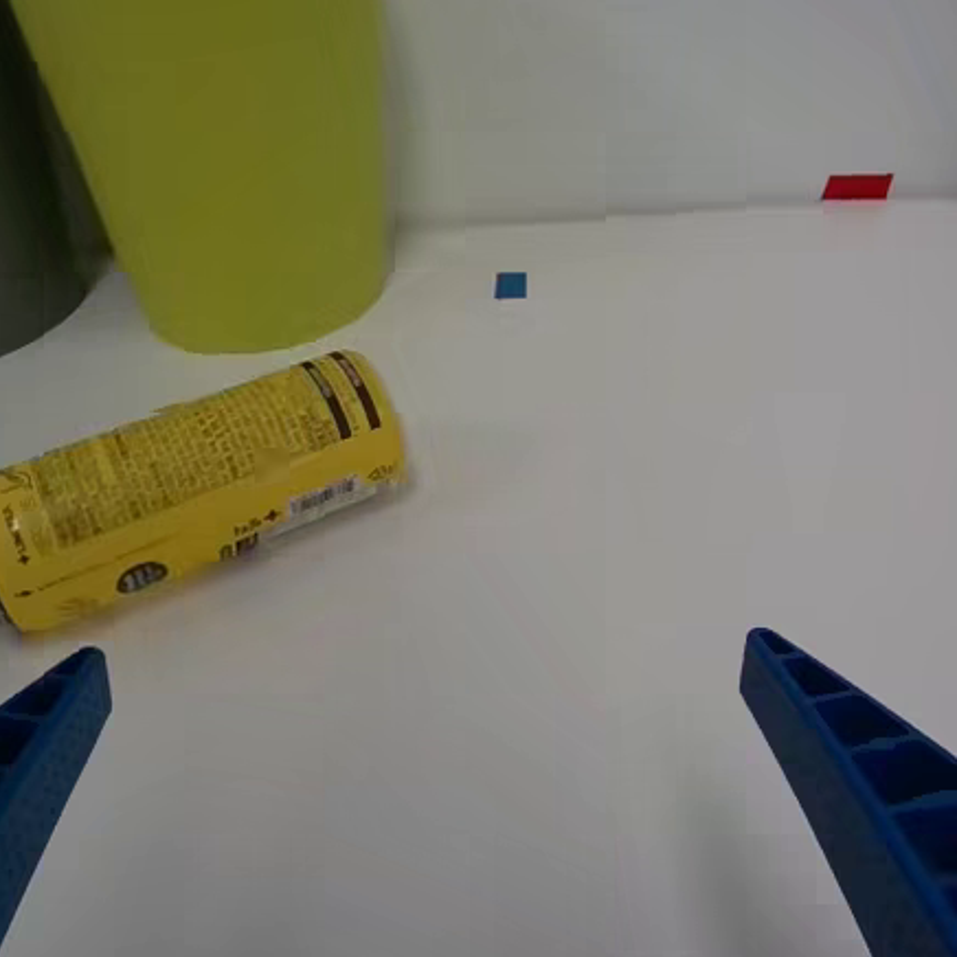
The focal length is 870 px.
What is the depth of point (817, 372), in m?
0.43
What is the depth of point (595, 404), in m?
0.43
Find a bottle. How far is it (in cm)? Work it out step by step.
Location: (62, 536)
Edges: (114, 430), (169, 580)
Size in the image = √((169 - 114)² + (580 - 430)²) = 160 px
True size ≈ 6.1 cm
Depth = focal length × true size / size in the image = 870 × 6.1 / 160 = 33.2 cm
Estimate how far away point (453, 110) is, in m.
0.59
